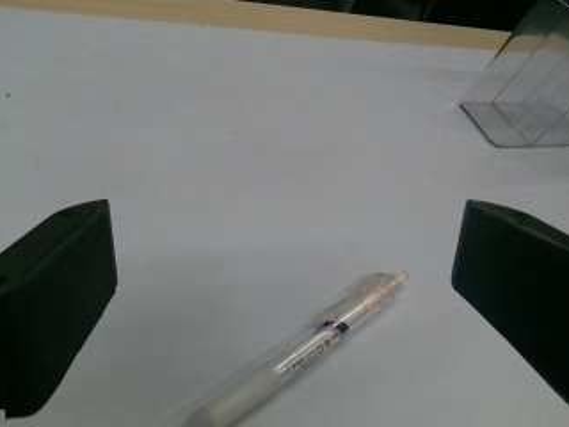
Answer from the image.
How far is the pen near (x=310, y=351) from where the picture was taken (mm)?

173

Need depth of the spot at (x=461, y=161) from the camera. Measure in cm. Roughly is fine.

31

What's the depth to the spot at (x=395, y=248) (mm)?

236

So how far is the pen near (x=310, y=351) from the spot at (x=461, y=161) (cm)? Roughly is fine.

21

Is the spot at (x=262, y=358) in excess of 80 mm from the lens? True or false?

True

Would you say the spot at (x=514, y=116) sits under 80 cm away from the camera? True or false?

True

